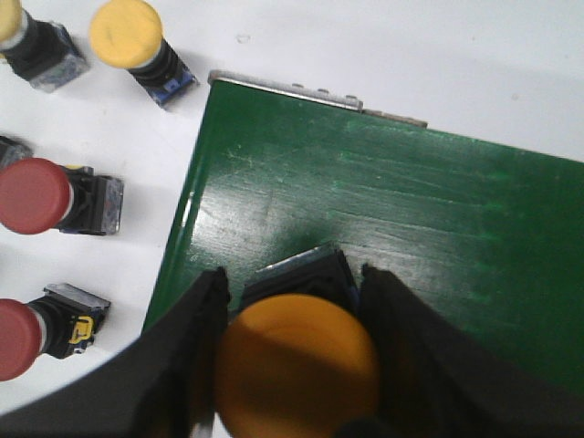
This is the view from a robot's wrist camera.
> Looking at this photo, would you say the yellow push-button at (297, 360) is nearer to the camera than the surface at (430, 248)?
yes
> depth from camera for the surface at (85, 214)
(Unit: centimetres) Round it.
approx. 25 centimetres
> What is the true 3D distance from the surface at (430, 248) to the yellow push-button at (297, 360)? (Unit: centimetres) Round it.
approx. 13 centimetres
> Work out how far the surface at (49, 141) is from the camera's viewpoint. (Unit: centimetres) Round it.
approx. 30 centimetres
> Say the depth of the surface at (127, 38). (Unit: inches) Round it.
approx. 9 inches
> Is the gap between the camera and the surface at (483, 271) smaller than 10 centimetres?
no
